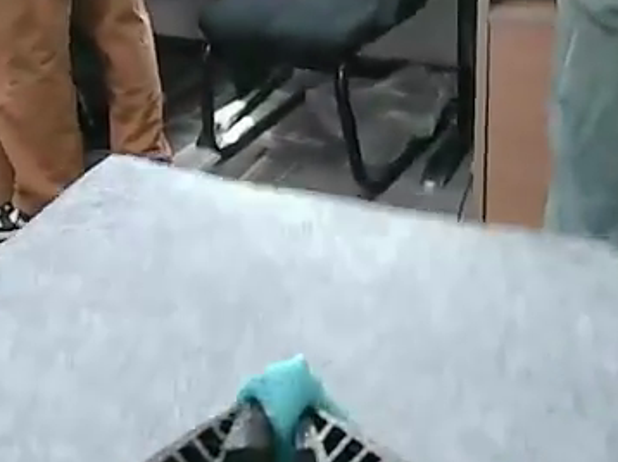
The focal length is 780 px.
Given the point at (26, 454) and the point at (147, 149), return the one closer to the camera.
The point at (26, 454)

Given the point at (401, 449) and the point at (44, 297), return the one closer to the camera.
The point at (401, 449)

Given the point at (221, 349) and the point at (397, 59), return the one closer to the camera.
The point at (221, 349)

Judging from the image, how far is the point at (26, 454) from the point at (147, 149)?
Roughly 160.6 cm

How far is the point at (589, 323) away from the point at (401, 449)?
Roughly 12.7 cm

